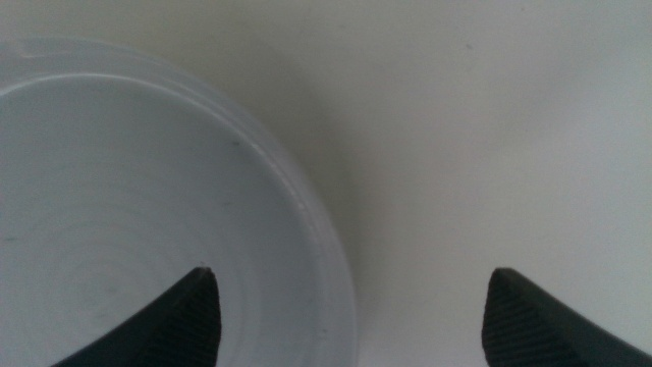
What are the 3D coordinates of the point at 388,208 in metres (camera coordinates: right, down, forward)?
(0.023, 0.008, 0.153)

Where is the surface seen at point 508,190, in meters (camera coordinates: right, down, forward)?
(0.061, 0.001, 0.148)

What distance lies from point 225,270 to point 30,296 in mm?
73

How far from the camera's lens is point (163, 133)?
15.1cm

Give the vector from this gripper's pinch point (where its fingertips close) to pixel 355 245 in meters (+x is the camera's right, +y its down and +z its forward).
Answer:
(0.005, -0.012, 0.037)

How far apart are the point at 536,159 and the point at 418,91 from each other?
4.3 cm

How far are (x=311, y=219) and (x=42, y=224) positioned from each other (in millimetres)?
94

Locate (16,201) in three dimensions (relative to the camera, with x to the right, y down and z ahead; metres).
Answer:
(-0.104, 0.005, 0.159)

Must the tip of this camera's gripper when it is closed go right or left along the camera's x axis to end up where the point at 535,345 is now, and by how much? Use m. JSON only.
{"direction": "right", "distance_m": 0.036}

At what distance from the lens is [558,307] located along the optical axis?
9.5 centimetres

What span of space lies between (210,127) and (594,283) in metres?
0.135

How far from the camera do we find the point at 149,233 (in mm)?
157

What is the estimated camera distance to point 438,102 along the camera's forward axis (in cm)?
14.6

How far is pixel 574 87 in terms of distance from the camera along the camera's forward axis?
0.141 metres

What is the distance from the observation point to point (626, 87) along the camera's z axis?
14.0 cm

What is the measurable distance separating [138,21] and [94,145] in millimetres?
43

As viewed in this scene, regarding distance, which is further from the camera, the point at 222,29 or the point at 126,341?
the point at 222,29

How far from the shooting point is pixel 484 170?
0.486 feet

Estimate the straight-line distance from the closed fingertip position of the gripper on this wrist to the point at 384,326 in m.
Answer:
0.047

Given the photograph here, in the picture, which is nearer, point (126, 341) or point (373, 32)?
point (126, 341)

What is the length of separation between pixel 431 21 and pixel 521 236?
74mm

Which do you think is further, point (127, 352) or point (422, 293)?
point (422, 293)

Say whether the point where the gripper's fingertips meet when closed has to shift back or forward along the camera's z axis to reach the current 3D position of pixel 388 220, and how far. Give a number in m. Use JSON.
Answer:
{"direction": "forward", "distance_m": 0.034}

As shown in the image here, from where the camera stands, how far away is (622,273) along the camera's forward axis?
0.149m

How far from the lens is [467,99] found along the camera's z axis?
14.5 centimetres
